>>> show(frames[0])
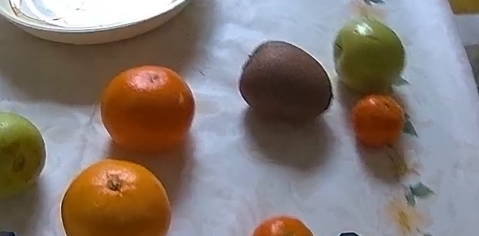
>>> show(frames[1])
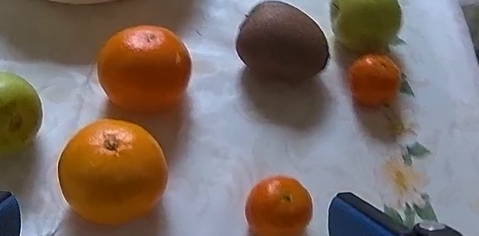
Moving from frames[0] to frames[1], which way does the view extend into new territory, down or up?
down
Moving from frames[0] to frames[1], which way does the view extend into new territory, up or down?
down
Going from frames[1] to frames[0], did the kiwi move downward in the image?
yes
